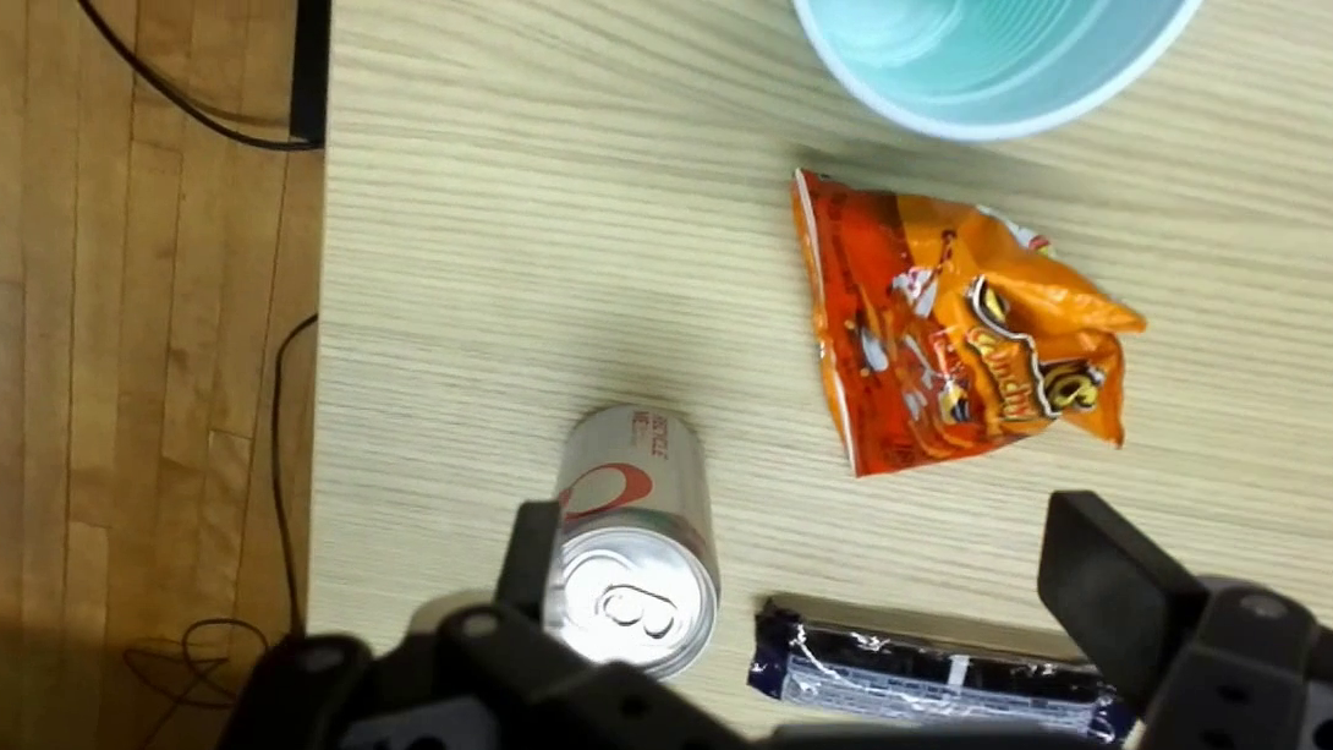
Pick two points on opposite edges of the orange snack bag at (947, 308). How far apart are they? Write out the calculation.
True size ≈ 9.1 cm
Edges: (815, 324), (1098, 290)
Apparent size = √((1098 − 815)² + (324 − 290)²) = 285 px
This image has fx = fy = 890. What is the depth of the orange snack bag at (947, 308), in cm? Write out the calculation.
Distance from the camera = focal length × true size ÷ apparent size = 890 × 9.1 ÷ 285 = 28.4 cm
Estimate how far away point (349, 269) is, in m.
0.330
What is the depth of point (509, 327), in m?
0.337
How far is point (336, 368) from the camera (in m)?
0.344
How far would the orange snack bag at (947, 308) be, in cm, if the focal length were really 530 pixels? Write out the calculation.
Distance from the camera = focal length × true size ÷ apparent size = 530 × 9.1 ÷ 285 = 16.9 cm
